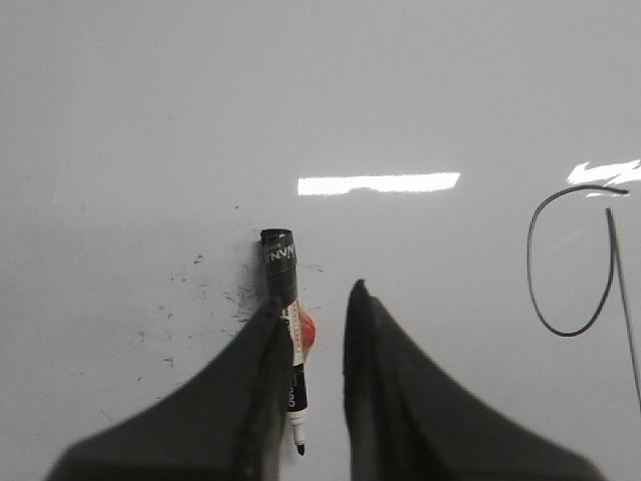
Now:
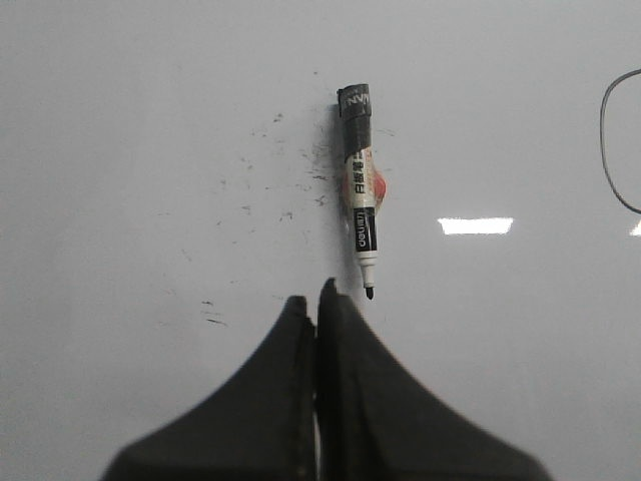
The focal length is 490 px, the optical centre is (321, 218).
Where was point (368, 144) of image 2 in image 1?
[294, 298]
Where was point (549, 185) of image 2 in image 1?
[477, 314]
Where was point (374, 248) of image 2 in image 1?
[303, 406]
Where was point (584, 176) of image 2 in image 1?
[511, 303]
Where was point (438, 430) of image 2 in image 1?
on the gripper
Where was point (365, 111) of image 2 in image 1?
[289, 267]
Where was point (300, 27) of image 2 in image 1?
[219, 158]
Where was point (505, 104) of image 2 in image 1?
[434, 232]
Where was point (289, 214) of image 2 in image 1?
hidden
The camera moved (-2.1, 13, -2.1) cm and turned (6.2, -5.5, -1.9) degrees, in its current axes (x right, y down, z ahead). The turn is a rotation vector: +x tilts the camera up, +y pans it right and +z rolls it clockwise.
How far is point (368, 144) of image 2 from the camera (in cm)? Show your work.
Match in image 1: (294, 298)
Lens distortion: small
Without the rotation = (294, 298) rotated by (-6.2, 5.5, 1.9) degrees = (337, 353)
Disparity in y = 353 − 144 = 209 px
Pixels from centre = 353 − 218 = 135 px
Depth = (focal length × move down − pixels from centre × move ahead) ÷ disparity = (490 × 13 − 135 × (-2.1)) ÷ 209 = (6370 − (-283.5)) ÷ 209 = 6653.5 ÷ 209 = 31.8 cm
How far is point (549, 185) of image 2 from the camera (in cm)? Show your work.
Match in image 1: (477, 314)
Lens distortion: small
Without the rotation = (477, 314) rotated by (-6.2, 5.5, 1.9) degrees = (532, 382)
Disparity in y = 382 − 185 = 197 px
Pixels from centre = 382 − 218 = 164 px
Depth = (focal length × move down − pixels from centre × move ahead) ÷ disparity = (490 × 13 − 164 × (-2.1)) ÷ 197 = (6370 − (-344.4)) ÷ 197 = 6714.4 ÷ 197 = 34.1 cm
